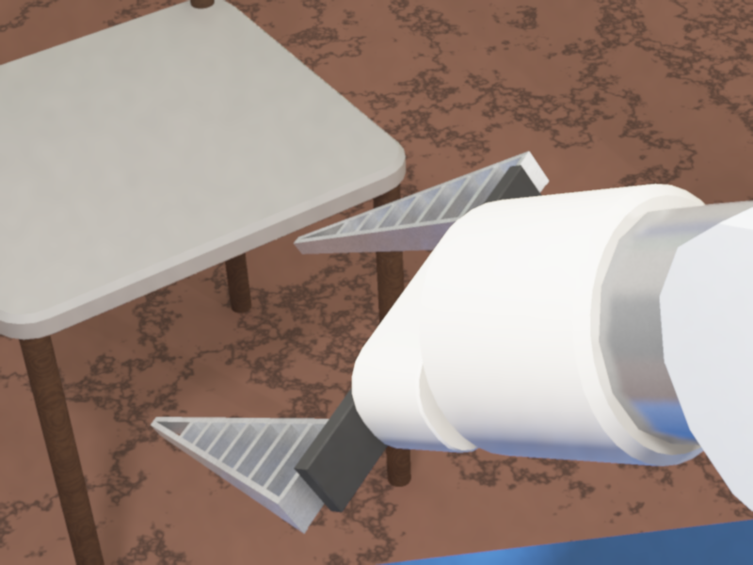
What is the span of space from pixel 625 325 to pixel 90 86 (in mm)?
1331

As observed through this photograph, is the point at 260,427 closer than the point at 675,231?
No

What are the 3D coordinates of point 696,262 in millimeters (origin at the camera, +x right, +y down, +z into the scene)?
(71, -4, 341)

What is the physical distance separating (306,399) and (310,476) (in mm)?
1485

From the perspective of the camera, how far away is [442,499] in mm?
1781

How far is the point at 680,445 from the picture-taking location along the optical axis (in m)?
0.401

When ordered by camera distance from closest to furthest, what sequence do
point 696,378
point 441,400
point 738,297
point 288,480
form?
point 738,297
point 696,378
point 441,400
point 288,480

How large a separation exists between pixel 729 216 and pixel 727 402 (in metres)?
0.048

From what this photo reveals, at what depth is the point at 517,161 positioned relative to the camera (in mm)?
510

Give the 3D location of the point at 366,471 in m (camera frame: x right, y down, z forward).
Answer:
(-0.003, 0.055, 0.449)

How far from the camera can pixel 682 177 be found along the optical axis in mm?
2240

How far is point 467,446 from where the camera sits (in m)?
0.437

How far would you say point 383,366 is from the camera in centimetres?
43.7

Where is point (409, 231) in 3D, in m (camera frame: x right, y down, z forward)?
(0.011, -0.017, 0.521)

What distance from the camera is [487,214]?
1.403ft

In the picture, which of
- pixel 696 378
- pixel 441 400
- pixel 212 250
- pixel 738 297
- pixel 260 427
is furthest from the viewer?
pixel 212 250

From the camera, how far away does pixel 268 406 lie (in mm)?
1911

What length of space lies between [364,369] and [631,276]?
9.7 cm

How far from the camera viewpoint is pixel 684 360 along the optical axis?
35.9cm

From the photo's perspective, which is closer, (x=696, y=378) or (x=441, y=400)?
(x=696, y=378)

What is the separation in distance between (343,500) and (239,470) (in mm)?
40

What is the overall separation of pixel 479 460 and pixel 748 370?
1501mm
